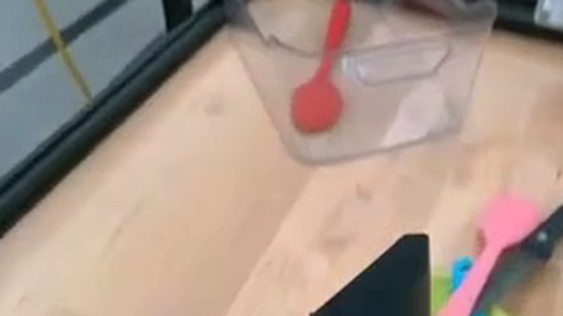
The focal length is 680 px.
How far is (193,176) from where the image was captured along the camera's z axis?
512 mm

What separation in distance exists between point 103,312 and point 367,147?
0.211 meters

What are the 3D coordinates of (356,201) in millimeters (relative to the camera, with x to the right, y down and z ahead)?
(54, 31, 484)

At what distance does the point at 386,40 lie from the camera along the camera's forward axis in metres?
0.638

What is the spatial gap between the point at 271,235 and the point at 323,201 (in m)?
0.046

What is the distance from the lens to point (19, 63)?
7.187ft

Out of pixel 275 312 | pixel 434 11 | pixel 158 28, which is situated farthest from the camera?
pixel 158 28

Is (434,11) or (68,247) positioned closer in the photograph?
(68,247)

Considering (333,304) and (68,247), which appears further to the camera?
(68,247)

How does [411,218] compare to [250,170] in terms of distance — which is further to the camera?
[250,170]

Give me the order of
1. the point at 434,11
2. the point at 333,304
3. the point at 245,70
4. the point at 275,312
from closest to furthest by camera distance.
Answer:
the point at 333,304, the point at 275,312, the point at 245,70, the point at 434,11

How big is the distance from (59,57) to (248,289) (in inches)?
75.85

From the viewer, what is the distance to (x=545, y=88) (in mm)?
572

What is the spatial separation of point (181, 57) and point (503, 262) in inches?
13.39

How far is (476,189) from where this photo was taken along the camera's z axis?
485 mm

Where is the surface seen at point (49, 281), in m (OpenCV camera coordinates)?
(-0.135, 0.074, 0.451)

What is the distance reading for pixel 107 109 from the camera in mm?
553

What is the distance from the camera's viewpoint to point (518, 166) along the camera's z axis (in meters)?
0.499

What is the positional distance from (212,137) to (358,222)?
0.142 metres

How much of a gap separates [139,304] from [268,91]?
19.2cm

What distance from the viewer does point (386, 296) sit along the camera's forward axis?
81 mm

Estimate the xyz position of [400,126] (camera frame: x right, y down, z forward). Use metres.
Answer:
(0.091, -0.024, 0.510)

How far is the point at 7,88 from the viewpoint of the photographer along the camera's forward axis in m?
2.100
